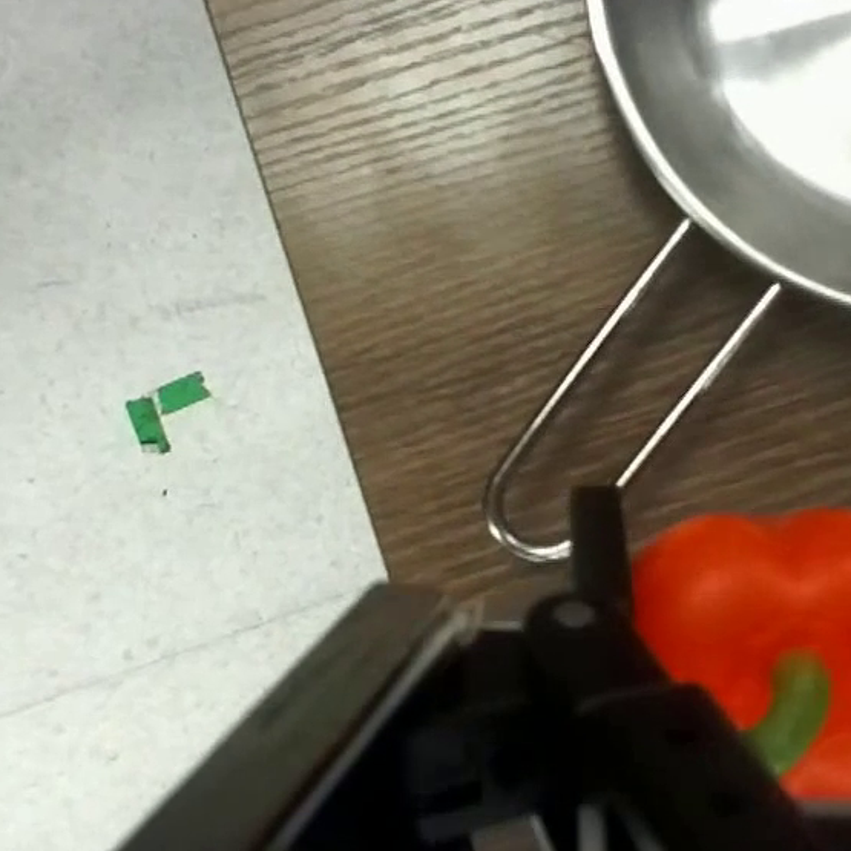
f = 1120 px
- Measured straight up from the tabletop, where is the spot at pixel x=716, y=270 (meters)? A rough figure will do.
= 0.00
